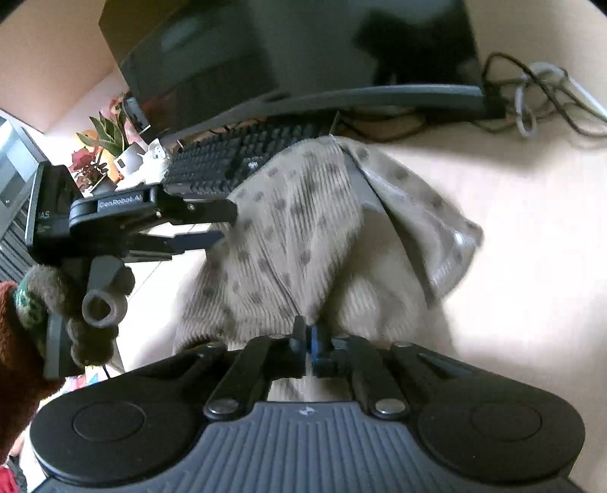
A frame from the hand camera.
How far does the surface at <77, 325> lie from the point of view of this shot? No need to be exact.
16cm
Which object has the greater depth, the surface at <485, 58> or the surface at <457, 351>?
the surface at <485, 58>
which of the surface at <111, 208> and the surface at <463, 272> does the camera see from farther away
the surface at <463, 272>
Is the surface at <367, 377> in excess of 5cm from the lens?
yes
